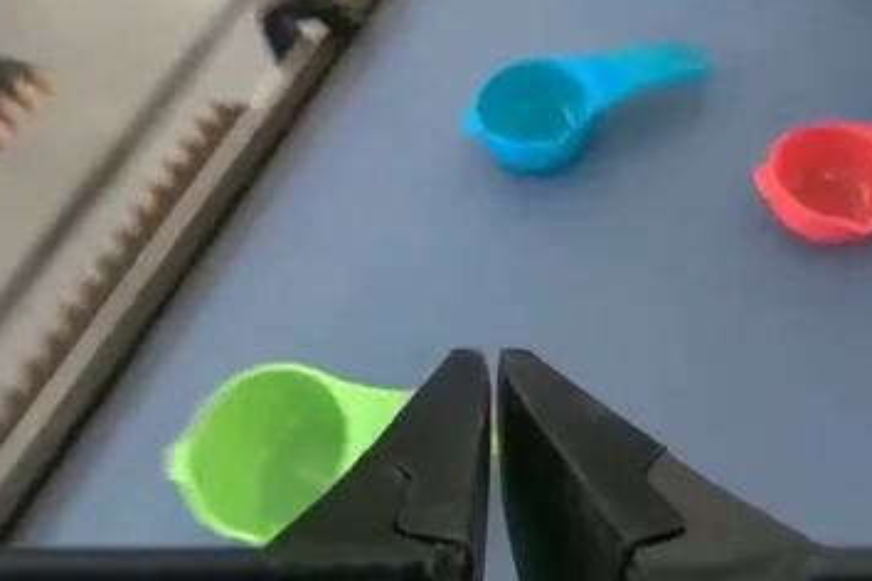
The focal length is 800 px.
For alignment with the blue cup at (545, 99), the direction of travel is right.
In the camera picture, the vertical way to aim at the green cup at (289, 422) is down.
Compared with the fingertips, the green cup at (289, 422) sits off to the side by 7.1cm to the left.
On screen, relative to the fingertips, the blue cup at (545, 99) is higher.
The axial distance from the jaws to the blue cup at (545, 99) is 34.4cm.
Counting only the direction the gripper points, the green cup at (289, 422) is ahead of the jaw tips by 22.4cm.
